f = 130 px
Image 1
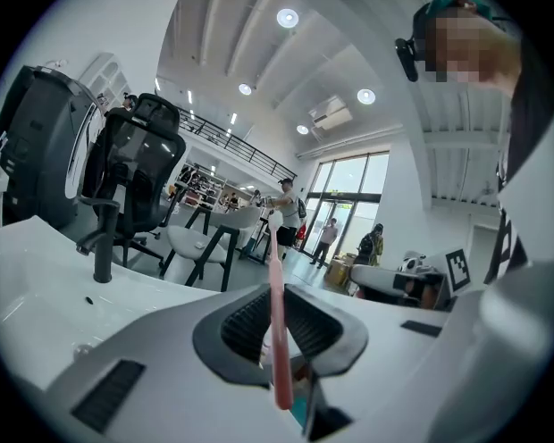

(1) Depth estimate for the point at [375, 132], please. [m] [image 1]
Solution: 3.12
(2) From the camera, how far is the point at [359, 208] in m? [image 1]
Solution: 3.98
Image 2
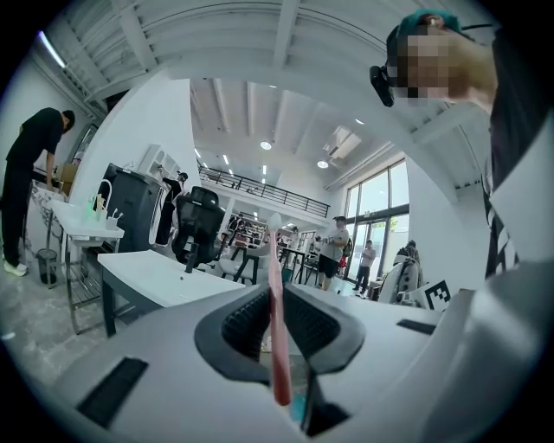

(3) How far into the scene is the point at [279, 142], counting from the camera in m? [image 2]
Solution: 6.26
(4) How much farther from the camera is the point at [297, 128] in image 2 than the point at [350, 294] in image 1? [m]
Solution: 2.89
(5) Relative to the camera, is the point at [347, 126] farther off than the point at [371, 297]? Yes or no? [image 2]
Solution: yes
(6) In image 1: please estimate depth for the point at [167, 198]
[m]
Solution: 3.61
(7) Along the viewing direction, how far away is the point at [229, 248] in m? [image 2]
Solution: 4.81
